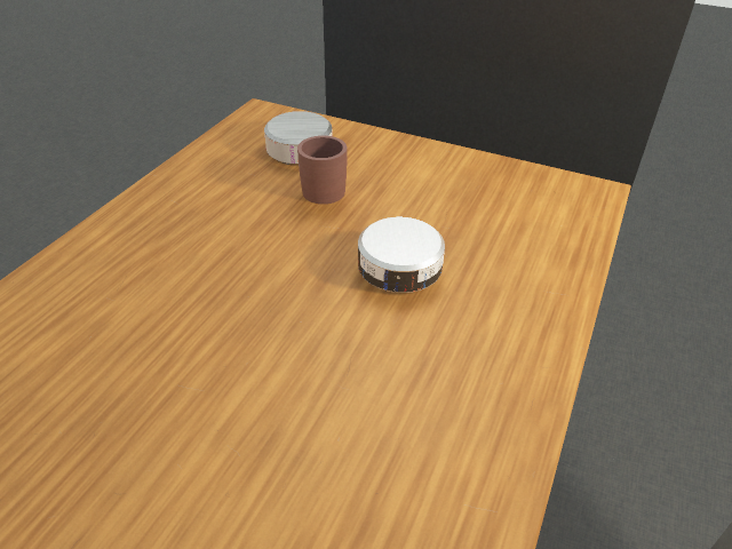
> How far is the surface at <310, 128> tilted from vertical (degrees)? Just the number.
90
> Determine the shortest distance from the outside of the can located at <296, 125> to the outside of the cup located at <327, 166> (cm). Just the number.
3
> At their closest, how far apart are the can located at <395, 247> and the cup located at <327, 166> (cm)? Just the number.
9
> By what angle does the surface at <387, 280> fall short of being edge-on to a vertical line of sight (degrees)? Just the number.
0
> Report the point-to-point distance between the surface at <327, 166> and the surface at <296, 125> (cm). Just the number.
13
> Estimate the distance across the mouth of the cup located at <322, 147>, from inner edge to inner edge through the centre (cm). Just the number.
5
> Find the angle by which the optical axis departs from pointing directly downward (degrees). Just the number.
49
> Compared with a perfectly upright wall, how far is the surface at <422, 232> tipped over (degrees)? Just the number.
90
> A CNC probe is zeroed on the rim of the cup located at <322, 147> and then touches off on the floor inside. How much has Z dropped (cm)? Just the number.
6
